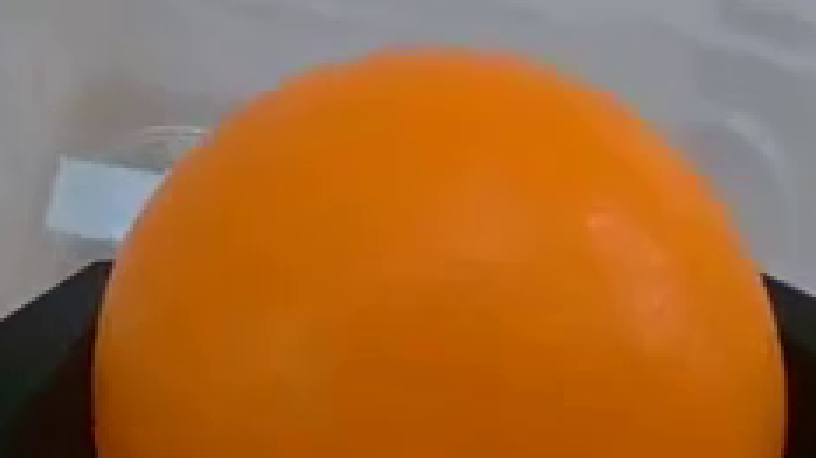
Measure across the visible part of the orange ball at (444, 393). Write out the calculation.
Real span ≈ 5.0 cm
Edges: (96, 393), (786, 393)
Span in pixels = 786 - 96 = 690 px
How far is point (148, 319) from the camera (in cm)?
8.1
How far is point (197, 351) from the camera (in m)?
0.078
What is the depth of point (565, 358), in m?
0.075
